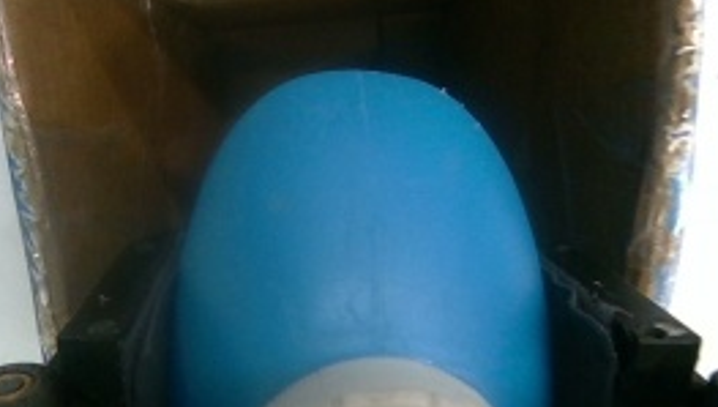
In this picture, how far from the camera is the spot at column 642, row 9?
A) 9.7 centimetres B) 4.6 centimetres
A
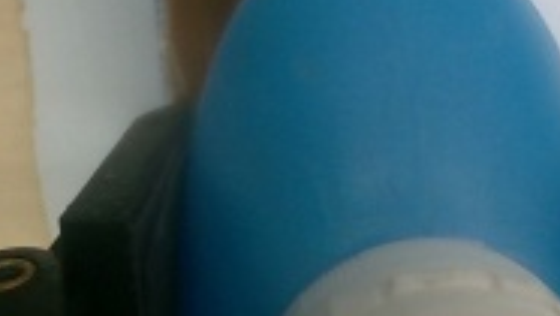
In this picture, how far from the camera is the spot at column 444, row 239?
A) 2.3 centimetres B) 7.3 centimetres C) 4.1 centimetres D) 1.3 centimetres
B
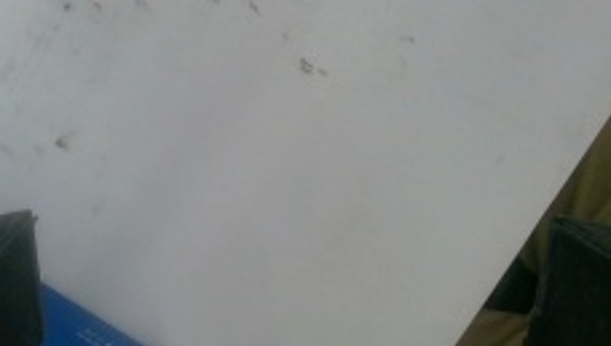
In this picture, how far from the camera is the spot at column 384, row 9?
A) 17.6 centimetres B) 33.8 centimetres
B
